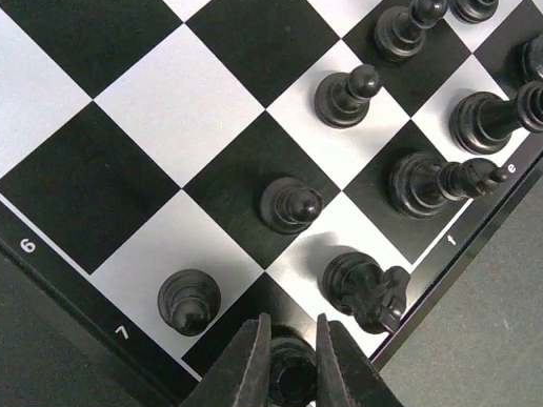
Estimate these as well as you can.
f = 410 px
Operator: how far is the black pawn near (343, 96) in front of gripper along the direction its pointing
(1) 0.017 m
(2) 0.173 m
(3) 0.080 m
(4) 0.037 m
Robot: (4) 0.037 m
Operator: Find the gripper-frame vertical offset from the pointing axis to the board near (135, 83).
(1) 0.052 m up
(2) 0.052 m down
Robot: (1) 0.052 m up
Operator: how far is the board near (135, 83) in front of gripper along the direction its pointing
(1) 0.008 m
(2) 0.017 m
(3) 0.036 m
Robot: (3) 0.036 m
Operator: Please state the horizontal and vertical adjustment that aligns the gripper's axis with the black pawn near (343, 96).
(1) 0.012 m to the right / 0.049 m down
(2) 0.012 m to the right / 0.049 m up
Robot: (2) 0.012 m to the right / 0.049 m up
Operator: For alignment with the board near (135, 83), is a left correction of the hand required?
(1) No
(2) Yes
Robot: (2) Yes
